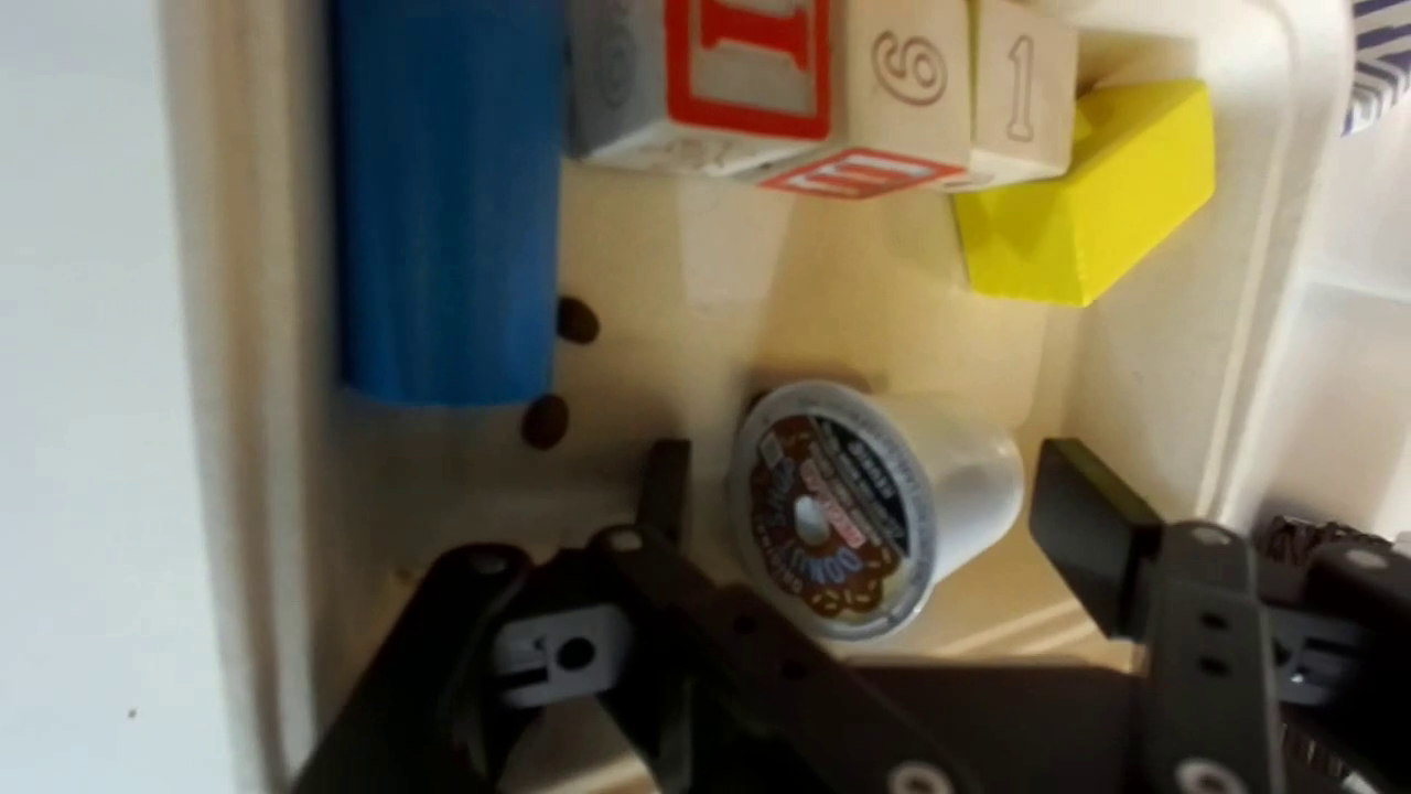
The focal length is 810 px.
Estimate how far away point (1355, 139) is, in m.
0.31
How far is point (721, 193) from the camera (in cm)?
15.5
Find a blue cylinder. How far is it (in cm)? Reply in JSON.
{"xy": [448, 64], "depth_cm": 10.3}
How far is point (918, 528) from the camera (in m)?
0.13
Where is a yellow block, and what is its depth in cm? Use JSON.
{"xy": [1061, 233], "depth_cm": 17.3}
